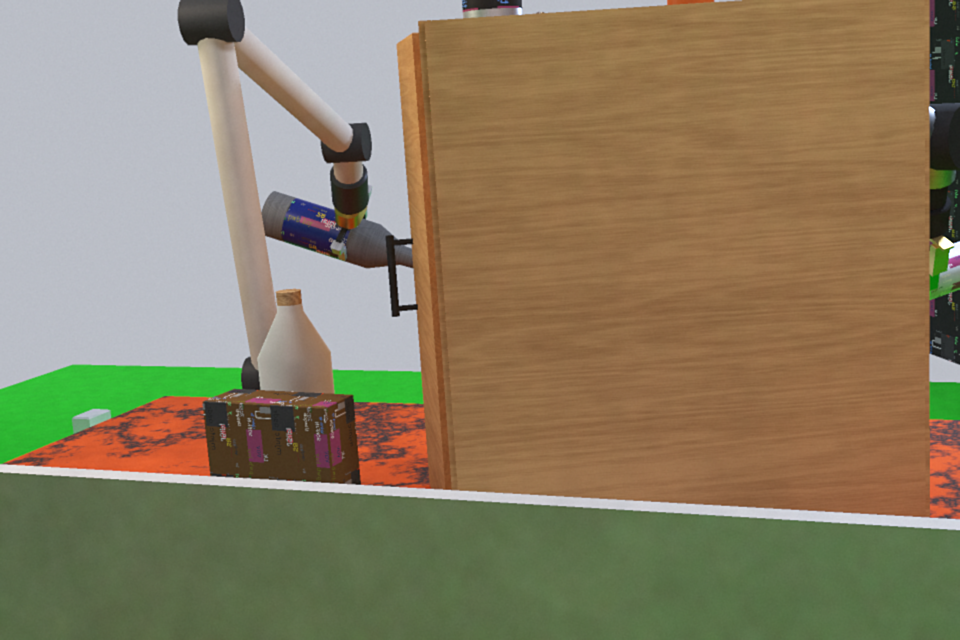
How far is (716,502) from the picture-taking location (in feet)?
4.197

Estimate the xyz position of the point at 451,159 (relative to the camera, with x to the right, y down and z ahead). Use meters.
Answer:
(-0.028, -0.156, 1.206)

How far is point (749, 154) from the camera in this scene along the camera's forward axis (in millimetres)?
1218

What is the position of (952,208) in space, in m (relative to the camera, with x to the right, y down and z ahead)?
(2.229, -0.526, 5.855)

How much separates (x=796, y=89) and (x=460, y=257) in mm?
366

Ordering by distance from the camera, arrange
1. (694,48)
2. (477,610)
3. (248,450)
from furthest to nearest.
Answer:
(248,450) > (694,48) > (477,610)

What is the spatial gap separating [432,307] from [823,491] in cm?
47.7

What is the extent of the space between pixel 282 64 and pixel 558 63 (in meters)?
0.525

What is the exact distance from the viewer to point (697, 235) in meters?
1.230

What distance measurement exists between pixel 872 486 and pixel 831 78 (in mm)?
419

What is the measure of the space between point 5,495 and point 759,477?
28.63 inches

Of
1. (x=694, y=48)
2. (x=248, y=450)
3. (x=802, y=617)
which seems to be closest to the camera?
(x=802, y=617)

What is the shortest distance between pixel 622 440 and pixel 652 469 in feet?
0.145

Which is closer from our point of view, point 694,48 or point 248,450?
point 694,48

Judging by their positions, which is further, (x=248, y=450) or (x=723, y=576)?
(x=248, y=450)

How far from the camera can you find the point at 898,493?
128.6 cm

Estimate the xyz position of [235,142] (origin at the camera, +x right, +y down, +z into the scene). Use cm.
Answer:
(-29.6, -21.5, 150.2)

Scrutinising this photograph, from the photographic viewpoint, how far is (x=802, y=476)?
1278mm

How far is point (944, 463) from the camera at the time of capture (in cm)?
166.4

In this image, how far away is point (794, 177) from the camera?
122.4 cm

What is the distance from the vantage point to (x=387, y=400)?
5.971 m

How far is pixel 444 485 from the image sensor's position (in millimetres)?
1479

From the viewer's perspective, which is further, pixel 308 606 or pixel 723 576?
pixel 308 606
